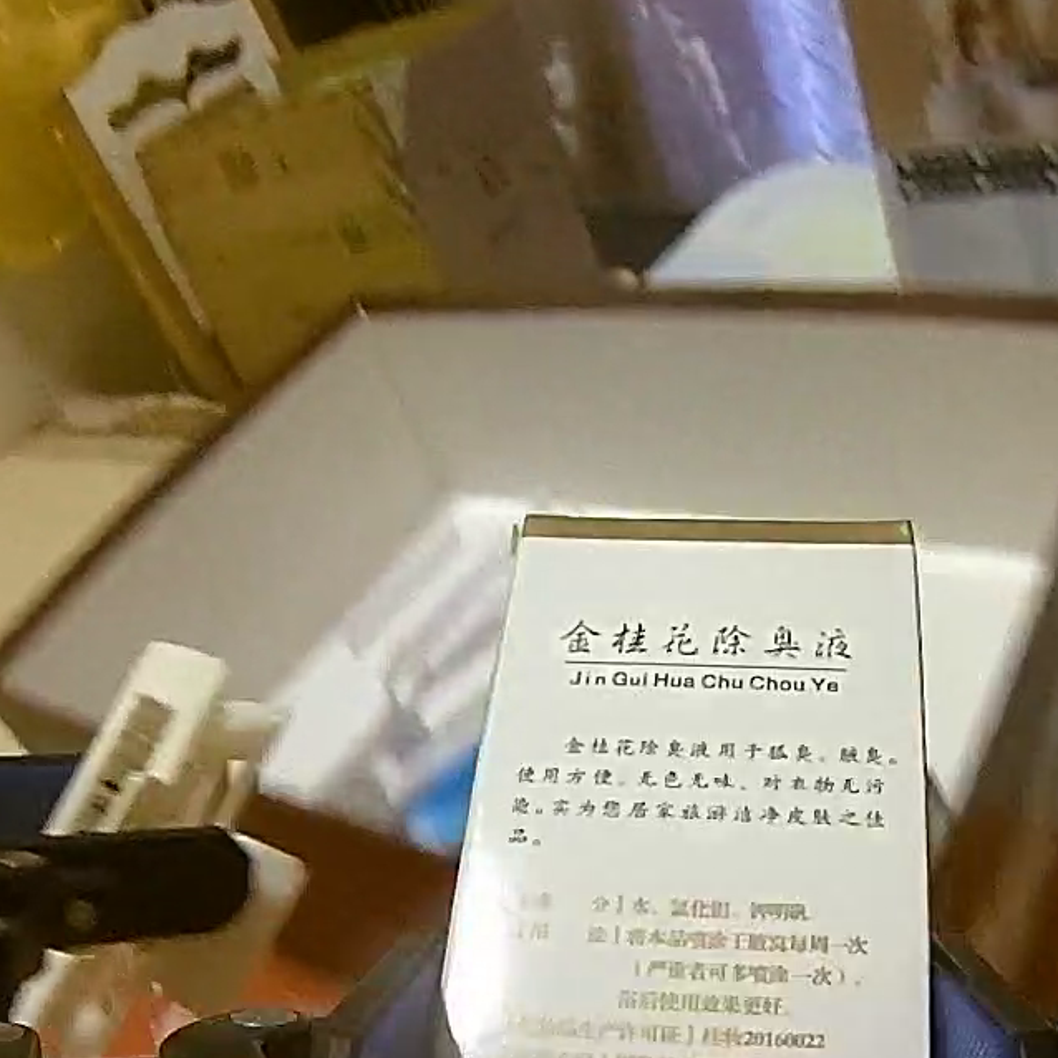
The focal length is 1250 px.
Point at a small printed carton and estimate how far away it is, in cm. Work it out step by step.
Position in the image: (685, 927)
Edge pixels: (454, 908), (931, 917)
Apparent span = sqrt((931 - 454)**2 + (917 - 908)**2) = 477 px
Physical span ~ 5.3 cm
Depth = focal length * physical span / apparent span = 1250 * 5.3 / 477 = 13.9 cm
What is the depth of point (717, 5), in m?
1.592
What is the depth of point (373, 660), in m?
0.524
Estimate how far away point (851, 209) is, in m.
0.713
